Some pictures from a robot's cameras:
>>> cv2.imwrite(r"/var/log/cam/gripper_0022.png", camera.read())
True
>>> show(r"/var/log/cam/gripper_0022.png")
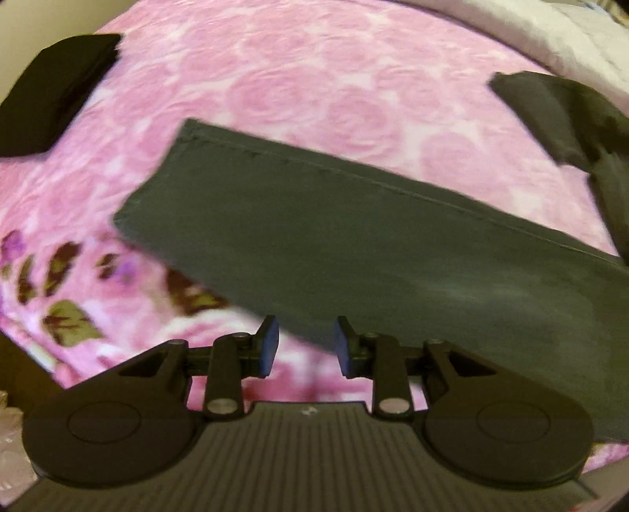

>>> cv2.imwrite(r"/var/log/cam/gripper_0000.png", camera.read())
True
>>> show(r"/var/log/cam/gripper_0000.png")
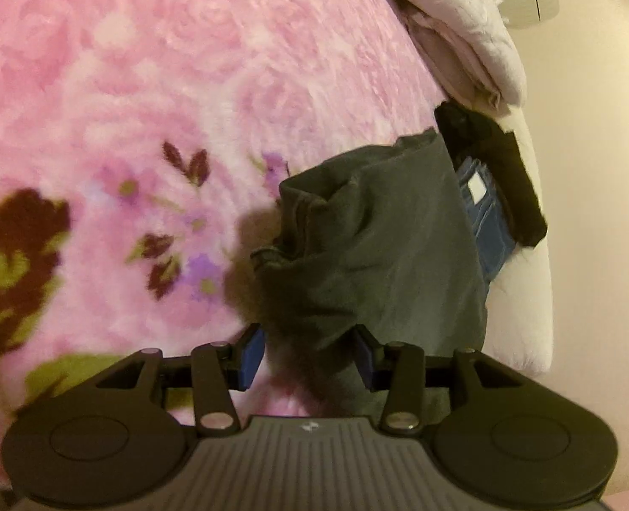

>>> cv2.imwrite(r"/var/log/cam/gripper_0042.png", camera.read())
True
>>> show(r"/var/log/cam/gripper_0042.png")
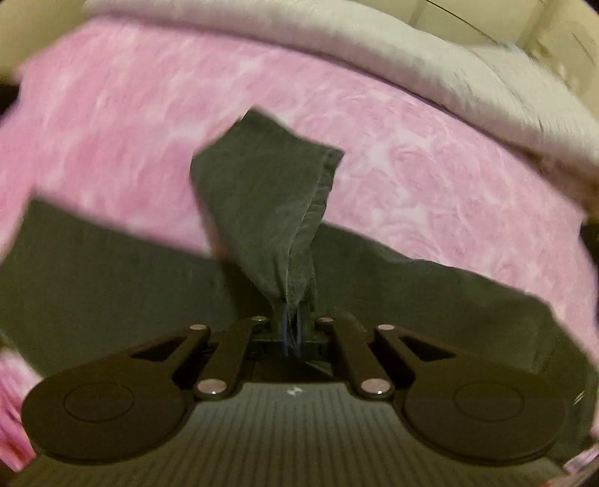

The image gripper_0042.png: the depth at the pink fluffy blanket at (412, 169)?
about 38.6 centimeters
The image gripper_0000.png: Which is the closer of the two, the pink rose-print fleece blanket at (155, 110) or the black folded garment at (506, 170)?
the pink rose-print fleece blanket
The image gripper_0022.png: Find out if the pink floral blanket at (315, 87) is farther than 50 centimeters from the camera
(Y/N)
N
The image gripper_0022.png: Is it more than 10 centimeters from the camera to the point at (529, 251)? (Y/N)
Y
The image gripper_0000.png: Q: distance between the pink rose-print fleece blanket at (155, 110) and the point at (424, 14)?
about 74.1 centimeters
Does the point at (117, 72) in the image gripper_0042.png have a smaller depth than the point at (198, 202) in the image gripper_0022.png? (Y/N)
N
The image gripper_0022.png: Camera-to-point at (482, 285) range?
about 23.2 centimeters
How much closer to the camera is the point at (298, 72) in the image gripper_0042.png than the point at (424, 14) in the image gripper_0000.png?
8.1 centimeters
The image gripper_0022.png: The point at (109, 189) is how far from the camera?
about 25.1 centimeters
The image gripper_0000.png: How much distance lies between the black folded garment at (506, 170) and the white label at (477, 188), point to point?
about 12.5 centimeters
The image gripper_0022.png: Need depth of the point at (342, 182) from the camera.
about 26.5 centimeters
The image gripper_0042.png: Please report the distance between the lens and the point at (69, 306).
about 17.8 centimeters
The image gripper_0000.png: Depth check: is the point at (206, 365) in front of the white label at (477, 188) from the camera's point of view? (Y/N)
Y
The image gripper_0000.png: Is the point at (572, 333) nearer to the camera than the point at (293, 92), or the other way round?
the point at (293, 92)
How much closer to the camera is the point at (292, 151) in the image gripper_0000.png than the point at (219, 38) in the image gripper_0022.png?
15.9 centimeters
